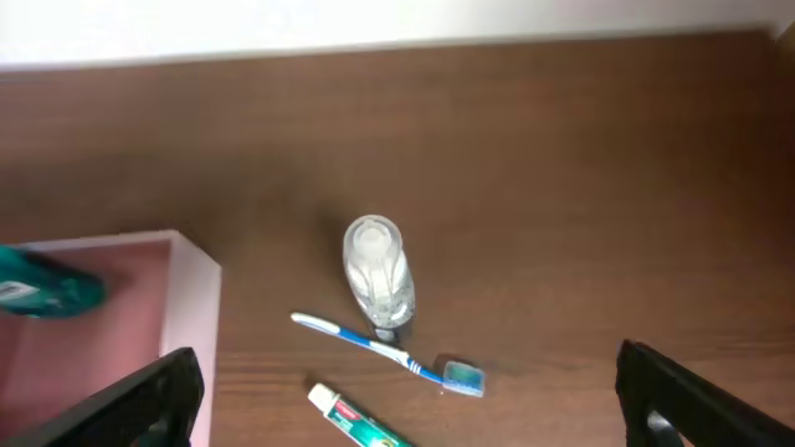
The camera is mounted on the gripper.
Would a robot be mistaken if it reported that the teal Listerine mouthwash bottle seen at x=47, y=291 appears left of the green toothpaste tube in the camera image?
No
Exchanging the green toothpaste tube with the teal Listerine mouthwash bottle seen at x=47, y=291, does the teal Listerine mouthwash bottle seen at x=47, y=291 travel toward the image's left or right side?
Right
